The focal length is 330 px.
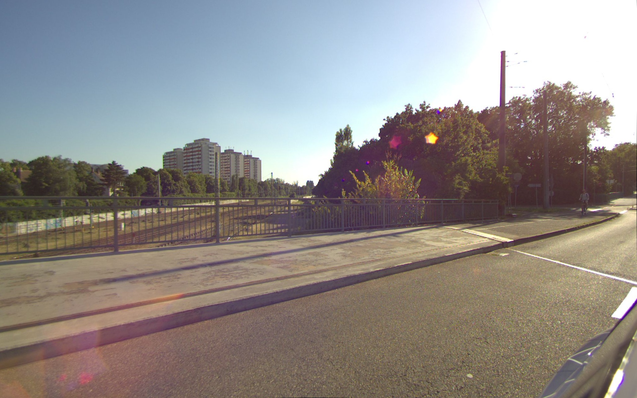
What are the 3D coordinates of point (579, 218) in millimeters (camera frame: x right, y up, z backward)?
(16033, -1367, -19912)

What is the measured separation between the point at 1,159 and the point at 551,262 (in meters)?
104

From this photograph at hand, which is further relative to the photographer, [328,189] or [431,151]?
[328,189]

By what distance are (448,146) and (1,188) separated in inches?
3718

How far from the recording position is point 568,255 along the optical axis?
852cm

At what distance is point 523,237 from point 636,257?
303cm

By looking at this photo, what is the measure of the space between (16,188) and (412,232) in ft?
324

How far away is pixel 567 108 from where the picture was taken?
54436mm

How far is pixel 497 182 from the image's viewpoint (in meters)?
21.4

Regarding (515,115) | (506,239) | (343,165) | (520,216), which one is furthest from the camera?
(515,115)

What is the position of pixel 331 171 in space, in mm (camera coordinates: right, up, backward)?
(1463, 1888, -27237)

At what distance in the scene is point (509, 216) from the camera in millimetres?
21785

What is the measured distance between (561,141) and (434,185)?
48406 mm

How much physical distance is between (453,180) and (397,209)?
7140mm

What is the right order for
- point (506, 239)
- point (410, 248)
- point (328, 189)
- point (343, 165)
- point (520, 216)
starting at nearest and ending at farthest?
1. point (410, 248)
2. point (506, 239)
3. point (520, 216)
4. point (343, 165)
5. point (328, 189)

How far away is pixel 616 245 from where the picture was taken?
10190mm

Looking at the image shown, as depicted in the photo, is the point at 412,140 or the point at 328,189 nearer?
the point at 412,140

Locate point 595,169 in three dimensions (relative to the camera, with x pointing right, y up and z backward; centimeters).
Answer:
(4433, 381, -5195)

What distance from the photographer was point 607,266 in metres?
7.25

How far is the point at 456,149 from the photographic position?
22652mm

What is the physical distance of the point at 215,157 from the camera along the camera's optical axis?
183 feet

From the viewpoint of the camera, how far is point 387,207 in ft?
48.3

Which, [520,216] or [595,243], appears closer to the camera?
[595,243]
